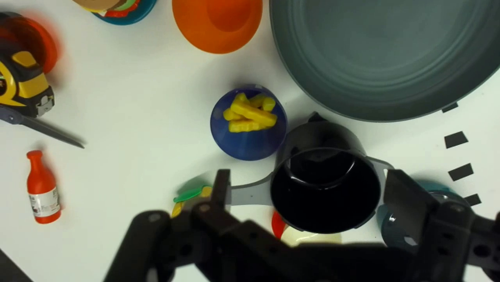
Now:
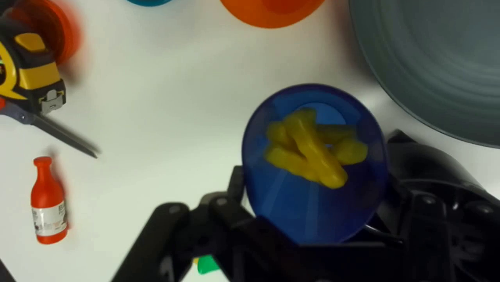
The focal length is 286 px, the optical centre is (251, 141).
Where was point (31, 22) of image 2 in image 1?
[17, 39]
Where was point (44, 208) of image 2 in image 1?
[40, 194]
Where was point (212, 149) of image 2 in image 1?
[182, 134]
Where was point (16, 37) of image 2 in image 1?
[13, 56]
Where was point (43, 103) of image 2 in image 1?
[38, 108]
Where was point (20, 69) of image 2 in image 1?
[19, 83]
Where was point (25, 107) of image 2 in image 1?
[23, 112]
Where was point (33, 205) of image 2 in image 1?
[29, 192]
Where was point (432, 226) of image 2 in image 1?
on the gripper
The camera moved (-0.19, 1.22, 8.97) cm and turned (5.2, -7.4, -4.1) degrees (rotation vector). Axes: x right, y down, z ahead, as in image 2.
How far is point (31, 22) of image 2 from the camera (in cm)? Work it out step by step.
Same point in image 1: (17, 39)
Lens distortion: small
Corrected for the turn = (17, 39) rotated by (-5.2, 7.4, 4.1) degrees = (84, 62)
Parallax in x = 84 - 31 = 53 px
Pixels from centre = 84 - 251 = -167 px
Depth = (focal length · move right - pixels from centre · move ahead) / parallax = (286 · (-0.19) - (-167) · 8.97) / 53 = (-54.34 - (-1497.99)) / 53 = 1443.65 / 53 = 27.2 cm
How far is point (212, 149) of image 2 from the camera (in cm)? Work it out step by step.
Same point in image 1: (182, 134)
Lens distortion: small
Corrected for the turn = (182, 134) rotated by (-5.2, 7.4, 4.1) degrees = (220, 156)
Parallax in x = 220 - 212 = 8 px, too small to triangulate
Depth ≈ 29.6 cm
